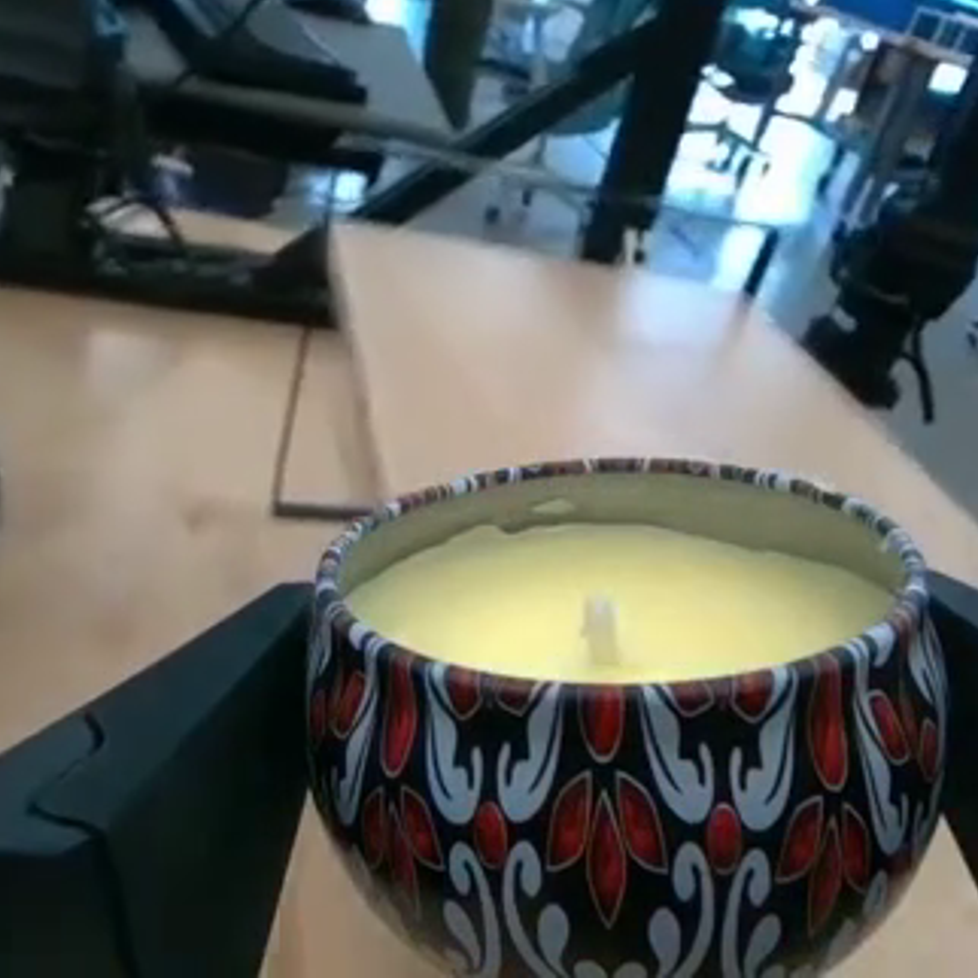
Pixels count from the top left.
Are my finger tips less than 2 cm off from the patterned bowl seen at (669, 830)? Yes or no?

No.

